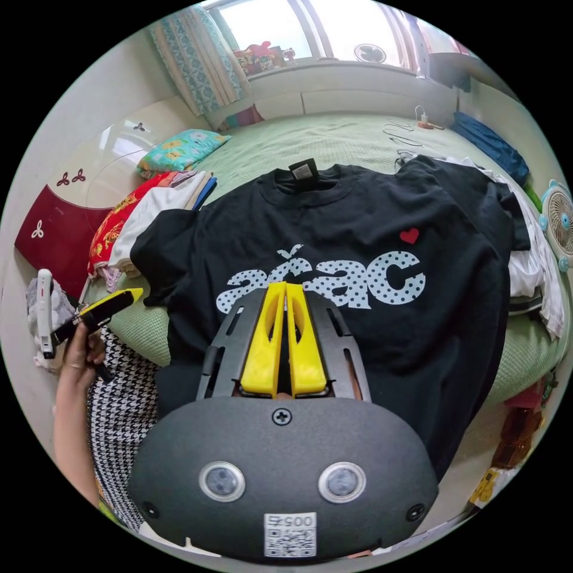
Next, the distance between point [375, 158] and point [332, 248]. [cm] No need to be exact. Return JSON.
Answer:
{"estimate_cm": 32}
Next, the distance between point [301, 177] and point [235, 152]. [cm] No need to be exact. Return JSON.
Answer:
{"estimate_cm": 54}
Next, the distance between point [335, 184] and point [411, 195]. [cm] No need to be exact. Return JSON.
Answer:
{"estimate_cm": 15}
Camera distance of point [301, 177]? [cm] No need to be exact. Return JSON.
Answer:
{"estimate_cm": 29}
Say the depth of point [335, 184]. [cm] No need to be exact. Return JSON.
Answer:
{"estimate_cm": 29}
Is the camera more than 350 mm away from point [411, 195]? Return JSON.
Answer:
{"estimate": false}
